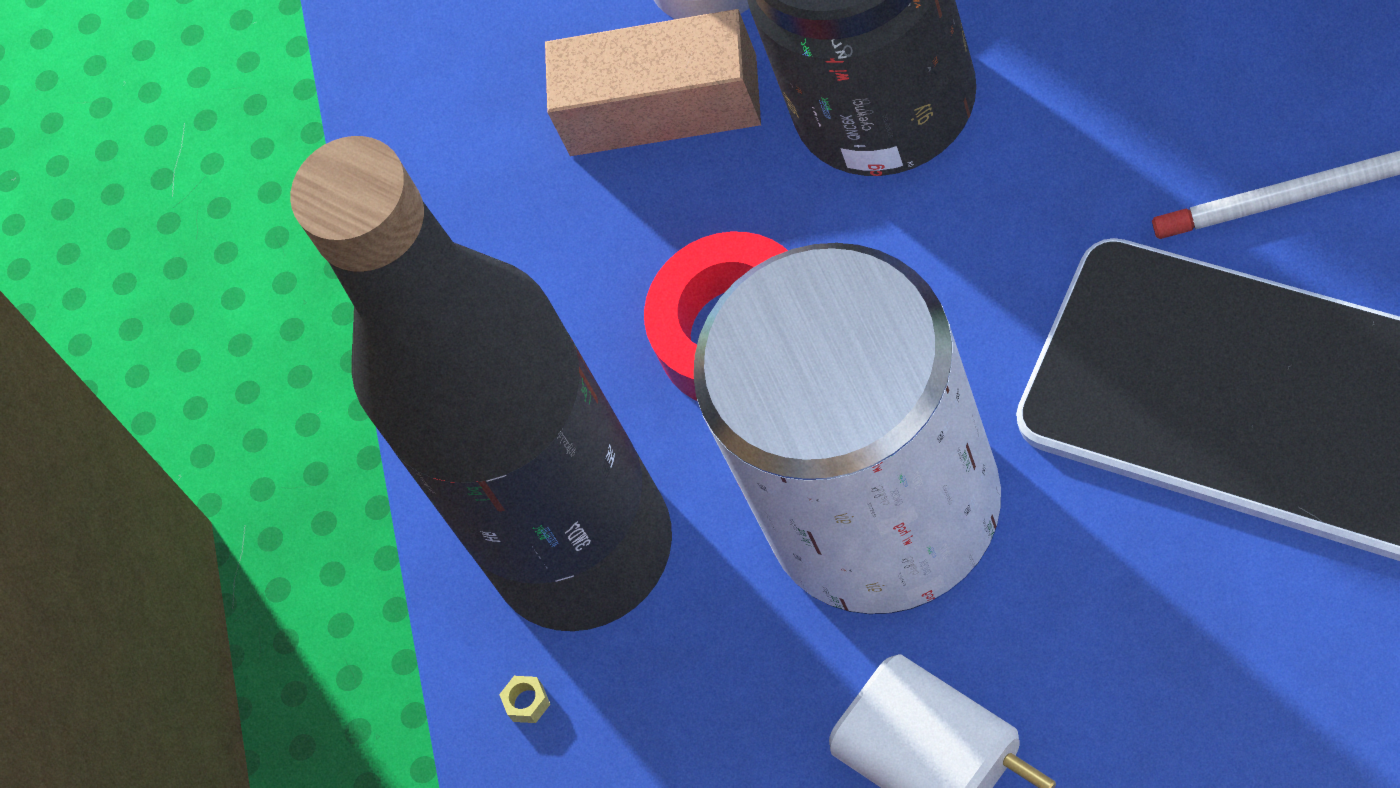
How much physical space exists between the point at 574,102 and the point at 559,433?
184mm

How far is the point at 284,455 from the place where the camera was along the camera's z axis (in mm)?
1725

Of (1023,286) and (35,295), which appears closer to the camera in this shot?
(1023,286)

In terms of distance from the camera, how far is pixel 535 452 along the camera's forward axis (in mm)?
865

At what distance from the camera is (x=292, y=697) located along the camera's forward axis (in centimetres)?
165.8

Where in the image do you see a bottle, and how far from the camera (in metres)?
[484, 398], 0.838 metres

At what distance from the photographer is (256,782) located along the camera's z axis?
1.641 meters

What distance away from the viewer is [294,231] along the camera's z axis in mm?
1789

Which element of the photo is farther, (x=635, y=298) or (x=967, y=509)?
(x=635, y=298)

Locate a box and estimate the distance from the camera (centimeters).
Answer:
(652,83), 101.4 centimeters

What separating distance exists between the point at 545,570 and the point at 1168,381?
0.200 metres

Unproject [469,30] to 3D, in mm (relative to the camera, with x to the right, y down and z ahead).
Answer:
(-80, -127, 1078)

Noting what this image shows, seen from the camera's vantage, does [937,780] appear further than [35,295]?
No

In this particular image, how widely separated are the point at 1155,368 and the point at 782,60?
15.0 cm

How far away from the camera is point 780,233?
1.015m

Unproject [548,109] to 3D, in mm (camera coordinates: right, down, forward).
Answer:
(-50, -94, 1019)

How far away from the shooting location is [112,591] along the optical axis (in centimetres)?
150.7

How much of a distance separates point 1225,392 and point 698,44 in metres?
0.210

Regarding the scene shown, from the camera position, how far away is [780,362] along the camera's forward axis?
0.868 meters
